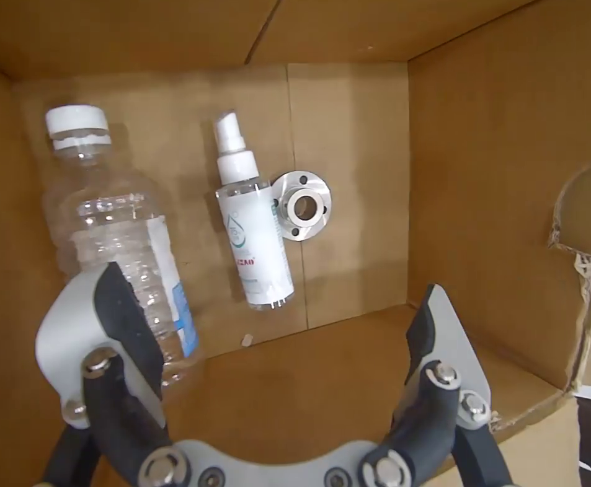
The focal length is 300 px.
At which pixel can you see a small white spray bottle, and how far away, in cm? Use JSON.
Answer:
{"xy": [251, 228], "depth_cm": 20.7}

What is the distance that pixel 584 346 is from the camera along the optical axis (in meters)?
0.167

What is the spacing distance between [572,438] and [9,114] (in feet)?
1.288

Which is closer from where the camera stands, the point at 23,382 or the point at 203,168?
the point at 23,382

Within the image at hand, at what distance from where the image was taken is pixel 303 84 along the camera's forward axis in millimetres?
240

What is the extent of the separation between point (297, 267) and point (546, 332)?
0.180m

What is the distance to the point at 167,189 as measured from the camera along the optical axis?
21.7 cm

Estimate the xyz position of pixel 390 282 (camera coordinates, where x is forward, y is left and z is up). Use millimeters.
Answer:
(300, -95, -39)

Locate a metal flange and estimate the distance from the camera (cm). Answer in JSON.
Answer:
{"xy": [302, 206], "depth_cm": 24.9}

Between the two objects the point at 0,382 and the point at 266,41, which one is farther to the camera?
the point at 266,41

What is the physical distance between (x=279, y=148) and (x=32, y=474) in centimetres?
24.7

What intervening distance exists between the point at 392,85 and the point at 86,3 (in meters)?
0.224

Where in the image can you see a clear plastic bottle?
(108, 215)

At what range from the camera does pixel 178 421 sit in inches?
7.20

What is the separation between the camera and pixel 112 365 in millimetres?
68

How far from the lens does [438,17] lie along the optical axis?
0.188 metres

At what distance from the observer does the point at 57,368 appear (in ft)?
0.230

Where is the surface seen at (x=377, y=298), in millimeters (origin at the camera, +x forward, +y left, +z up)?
(297, -82, -56)

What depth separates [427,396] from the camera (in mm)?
74

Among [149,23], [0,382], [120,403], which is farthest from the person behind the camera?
[149,23]
